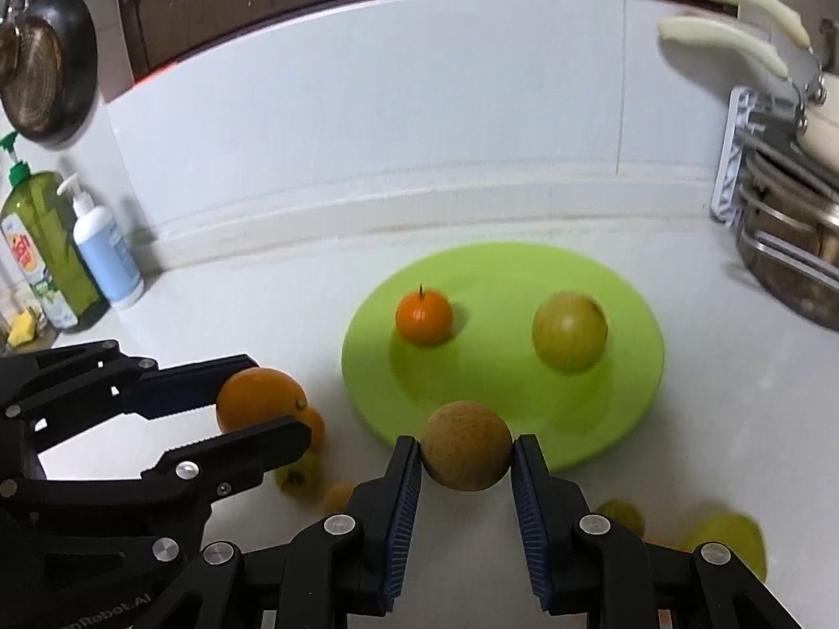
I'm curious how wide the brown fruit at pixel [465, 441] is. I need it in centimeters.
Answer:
about 2.5 centimeters
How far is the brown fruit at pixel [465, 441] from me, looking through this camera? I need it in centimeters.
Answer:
about 10.9 centimeters
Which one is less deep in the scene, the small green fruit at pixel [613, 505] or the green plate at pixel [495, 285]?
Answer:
the small green fruit
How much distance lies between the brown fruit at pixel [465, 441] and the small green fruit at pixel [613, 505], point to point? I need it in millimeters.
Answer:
about 112 millimeters
